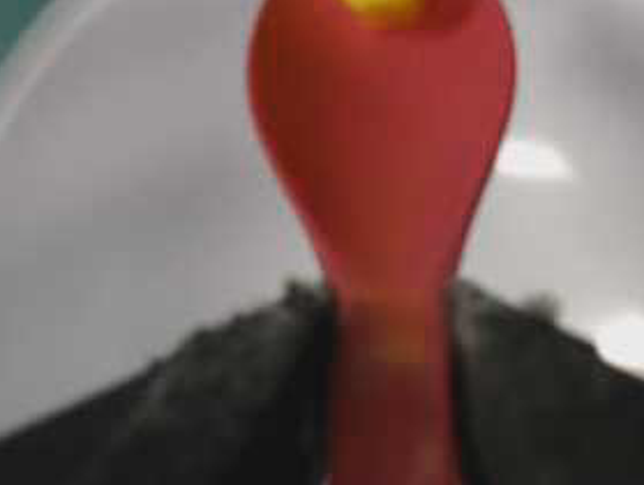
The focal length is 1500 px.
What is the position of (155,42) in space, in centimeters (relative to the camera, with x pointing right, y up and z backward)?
(-2.7, 3.3, -25.0)

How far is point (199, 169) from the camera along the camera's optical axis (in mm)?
268

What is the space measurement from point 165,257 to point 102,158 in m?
0.024

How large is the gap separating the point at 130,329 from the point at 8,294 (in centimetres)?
2.7

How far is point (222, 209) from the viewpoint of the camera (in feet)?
0.897

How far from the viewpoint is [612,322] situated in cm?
26.7

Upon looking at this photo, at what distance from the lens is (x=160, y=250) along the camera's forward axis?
269 millimetres

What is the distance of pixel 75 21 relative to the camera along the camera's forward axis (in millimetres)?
240

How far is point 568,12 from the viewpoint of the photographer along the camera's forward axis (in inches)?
9.82

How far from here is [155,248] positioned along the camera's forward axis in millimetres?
268

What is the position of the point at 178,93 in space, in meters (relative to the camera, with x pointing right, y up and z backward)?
(-0.024, 0.025, -0.258)

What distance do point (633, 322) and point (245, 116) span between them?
7.8cm

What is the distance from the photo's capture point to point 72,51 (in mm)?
243

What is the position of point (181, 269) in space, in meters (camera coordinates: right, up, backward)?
(-0.025, -0.005, -0.272)

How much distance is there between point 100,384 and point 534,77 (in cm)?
9.2

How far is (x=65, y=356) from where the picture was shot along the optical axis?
0.255 metres

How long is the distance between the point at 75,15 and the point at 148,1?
0.012 m
